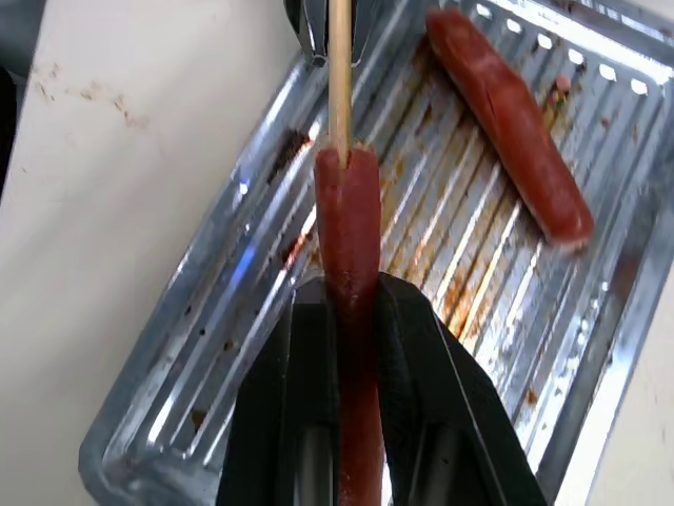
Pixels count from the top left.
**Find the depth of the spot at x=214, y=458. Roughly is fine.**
It's 13 cm away.

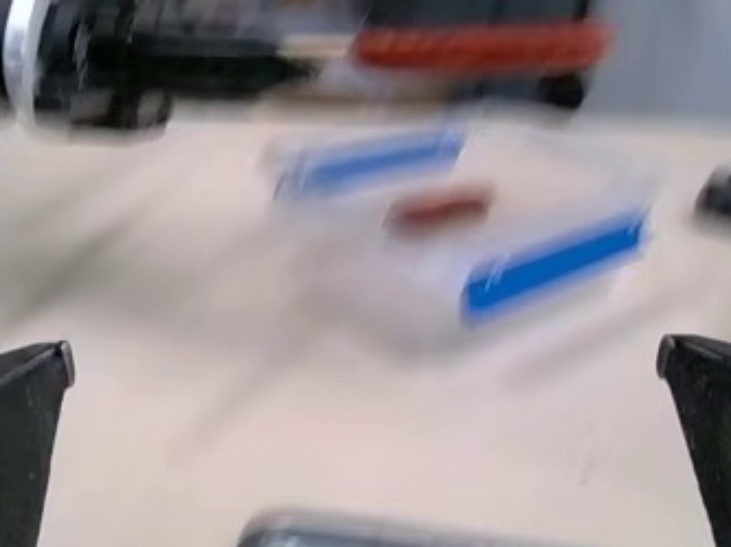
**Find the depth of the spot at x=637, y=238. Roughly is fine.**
It's 43 cm away.

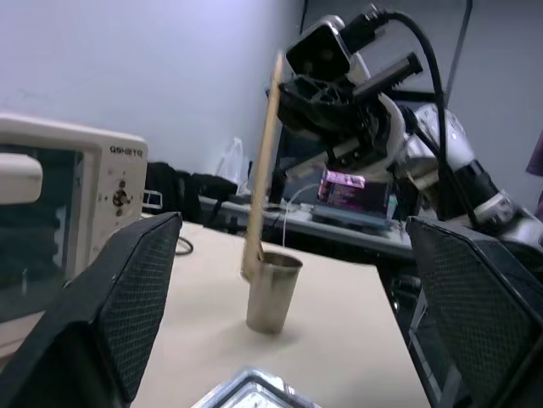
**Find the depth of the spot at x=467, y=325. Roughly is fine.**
It's 7 cm away.

